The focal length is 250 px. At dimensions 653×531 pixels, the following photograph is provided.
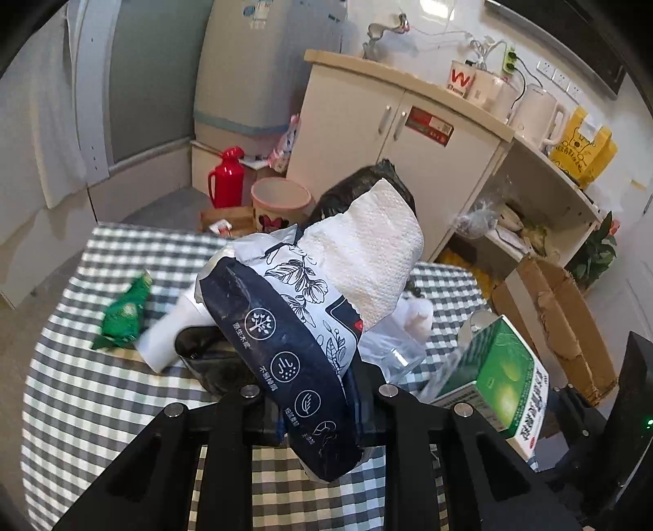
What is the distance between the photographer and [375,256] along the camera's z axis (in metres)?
0.106

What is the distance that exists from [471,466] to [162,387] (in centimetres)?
21.6

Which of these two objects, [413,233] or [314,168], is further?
[314,168]

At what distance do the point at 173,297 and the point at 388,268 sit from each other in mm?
215

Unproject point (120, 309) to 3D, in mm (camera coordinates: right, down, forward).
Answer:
(-171, 25, 170)

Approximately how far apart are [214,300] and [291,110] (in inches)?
41.96

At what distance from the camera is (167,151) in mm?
967

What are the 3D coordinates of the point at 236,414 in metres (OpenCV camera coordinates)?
(-0.025, 0.041, 0.066)

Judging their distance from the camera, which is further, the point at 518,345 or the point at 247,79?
the point at 247,79

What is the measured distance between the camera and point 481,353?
0.138 m

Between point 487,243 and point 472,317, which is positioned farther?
point 487,243

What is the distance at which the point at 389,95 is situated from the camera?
62.5cm

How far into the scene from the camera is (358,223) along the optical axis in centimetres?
11.0

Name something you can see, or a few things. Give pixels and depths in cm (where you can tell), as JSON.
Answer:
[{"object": "medicine box", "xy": [502, 383], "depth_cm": 11.4}, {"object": "dark glossy container", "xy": [203, 361], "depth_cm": 15.8}, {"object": "white tissue", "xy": [376, 261], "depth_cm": 10.6}, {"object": "clear plastic bag", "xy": [392, 351]}, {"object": "green snack packet", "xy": [123, 314], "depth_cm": 16.7}, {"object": "checked table", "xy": [102, 409]}]

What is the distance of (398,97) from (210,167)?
909 mm

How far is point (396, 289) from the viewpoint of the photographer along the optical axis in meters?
0.108

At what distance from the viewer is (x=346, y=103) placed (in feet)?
2.335

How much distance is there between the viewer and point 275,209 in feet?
2.888
